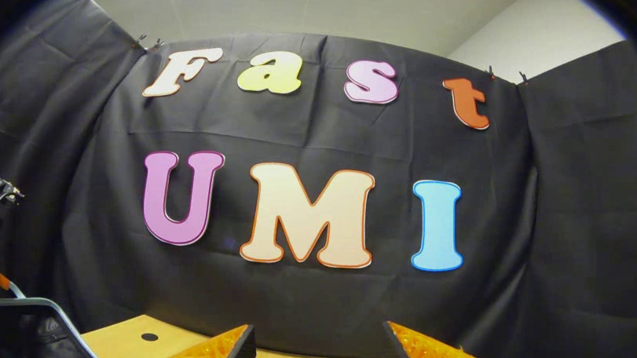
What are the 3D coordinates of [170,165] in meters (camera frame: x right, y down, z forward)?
(-0.457, -0.065, 0.686)

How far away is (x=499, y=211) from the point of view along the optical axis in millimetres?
690

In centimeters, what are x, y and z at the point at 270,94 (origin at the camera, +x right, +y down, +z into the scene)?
(-16.1, -33.2, 80.6)

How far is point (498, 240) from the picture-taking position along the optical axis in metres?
0.66

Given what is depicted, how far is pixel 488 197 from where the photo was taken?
70.7 centimetres

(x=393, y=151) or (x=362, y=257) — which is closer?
(x=362, y=257)

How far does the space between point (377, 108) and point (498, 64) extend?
1370 millimetres

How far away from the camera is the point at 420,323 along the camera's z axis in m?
0.58

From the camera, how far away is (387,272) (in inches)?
24.76

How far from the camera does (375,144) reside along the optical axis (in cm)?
75.5

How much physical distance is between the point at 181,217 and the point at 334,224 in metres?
0.44

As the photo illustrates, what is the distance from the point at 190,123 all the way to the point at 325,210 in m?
0.55

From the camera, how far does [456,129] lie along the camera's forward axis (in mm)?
793

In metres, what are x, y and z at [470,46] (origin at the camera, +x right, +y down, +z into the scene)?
(1.344, -1.447, 1.678)

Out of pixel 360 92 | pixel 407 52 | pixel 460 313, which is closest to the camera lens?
pixel 460 313

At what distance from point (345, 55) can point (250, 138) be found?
552mm

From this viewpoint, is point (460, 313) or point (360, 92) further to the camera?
point (360, 92)

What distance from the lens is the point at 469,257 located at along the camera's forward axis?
25.22 inches

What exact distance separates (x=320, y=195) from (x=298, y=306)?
1.161 feet

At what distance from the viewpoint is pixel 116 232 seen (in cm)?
62.4

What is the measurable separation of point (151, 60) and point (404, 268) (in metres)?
1.45

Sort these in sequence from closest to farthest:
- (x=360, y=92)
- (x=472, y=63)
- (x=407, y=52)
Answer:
1. (x=360, y=92)
2. (x=407, y=52)
3. (x=472, y=63)

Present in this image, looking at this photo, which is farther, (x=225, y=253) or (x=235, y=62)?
(x=235, y=62)
